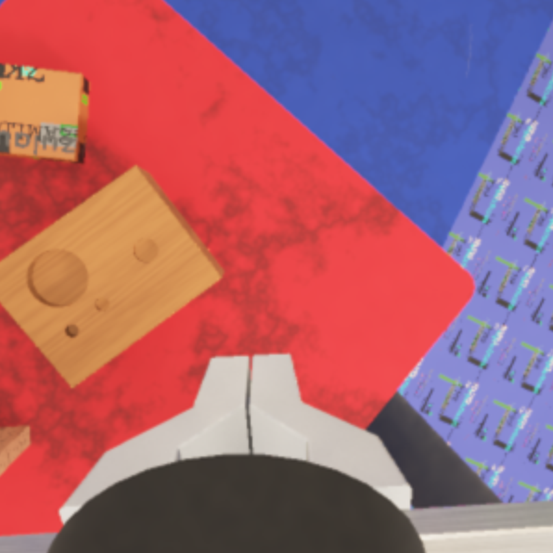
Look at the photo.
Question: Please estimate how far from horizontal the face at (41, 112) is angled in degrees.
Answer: 0°.

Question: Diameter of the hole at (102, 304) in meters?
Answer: 0.01 metres.

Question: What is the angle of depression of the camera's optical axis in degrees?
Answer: 83°.

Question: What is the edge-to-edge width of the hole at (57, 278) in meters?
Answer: 0.04 metres.

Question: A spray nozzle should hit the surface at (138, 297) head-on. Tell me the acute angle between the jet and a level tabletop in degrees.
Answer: 90°.

